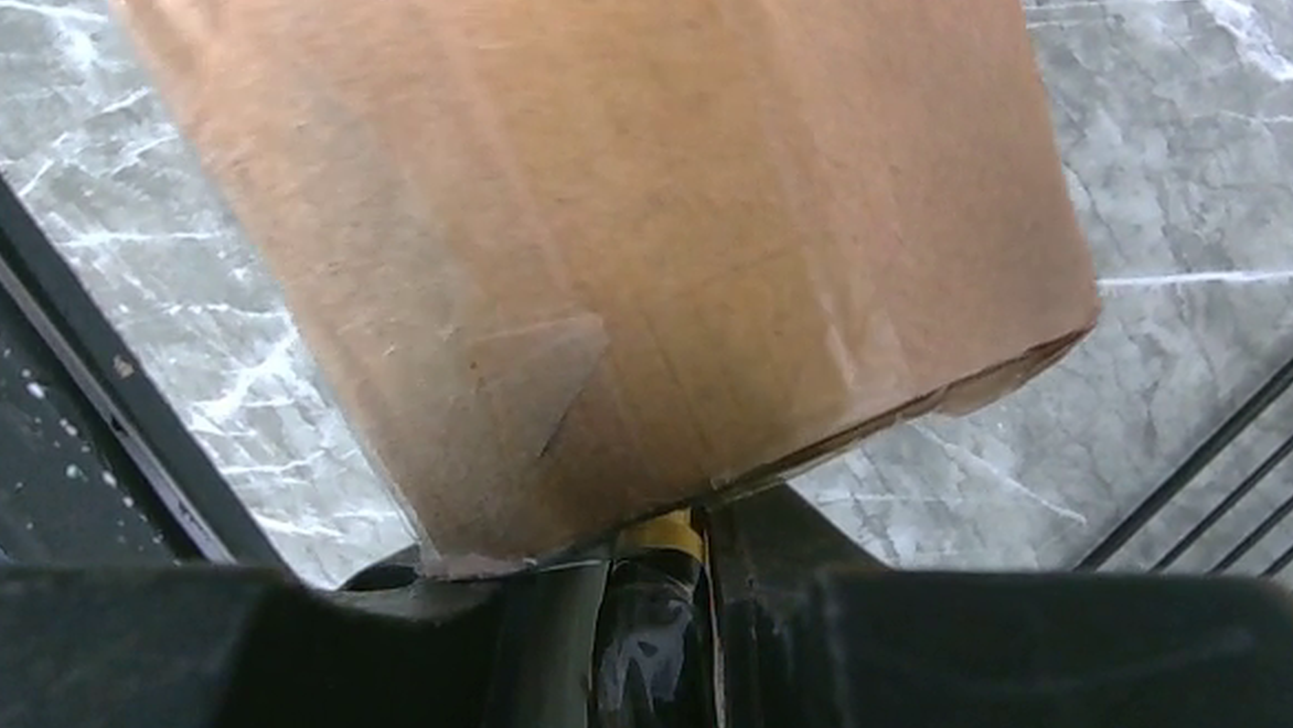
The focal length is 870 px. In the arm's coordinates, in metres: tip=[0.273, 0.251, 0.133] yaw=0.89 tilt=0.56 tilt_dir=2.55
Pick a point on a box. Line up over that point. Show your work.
Box: pixel (616, 111)
Where the gripper would land: (699, 247)
Gap right in the picture ≈ 0.001 m
Gap up in the picture ≈ 0.056 m
Picture right, in the arm's axes = (cos(yaw), sin(yaw)) = (cos(0.89), sin(0.89)) = (0.629, 0.777)
Picture up, in the arm's axes = (-sin(yaw), cos(yaw)) = (-0.777, 0.629)
Move = gap right * picture right + gap up * picture up = 0.001 * (0.629, 0.777) + 0.056 * (-0.777, 0.629) = (-0.043, 0.036) m
New position = tip + move = (0.273, 0.251) + (-0.043, 0.036) = (0.230, 0.287) m
Length of the move = sqrt((-0.043)^2 + 0.036^2) = 0.056 m
Lined up before moving (within 0.02 m)? 0.056 >= 0.02, so no
